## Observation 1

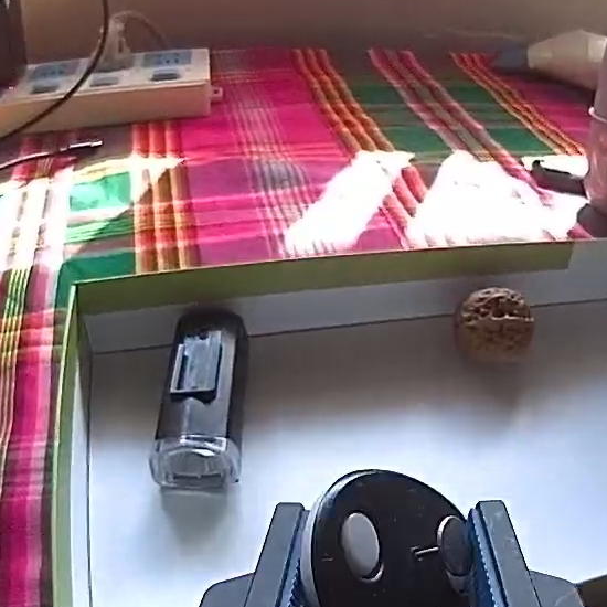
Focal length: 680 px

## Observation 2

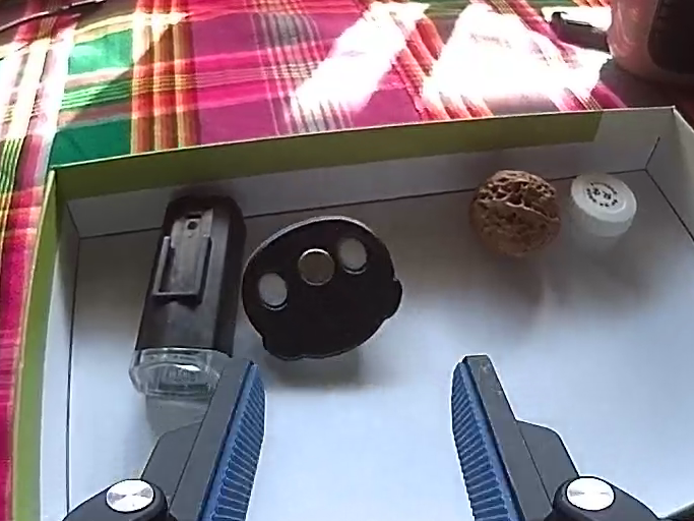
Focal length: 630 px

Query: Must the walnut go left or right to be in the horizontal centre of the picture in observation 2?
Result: left
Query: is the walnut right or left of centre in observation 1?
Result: right
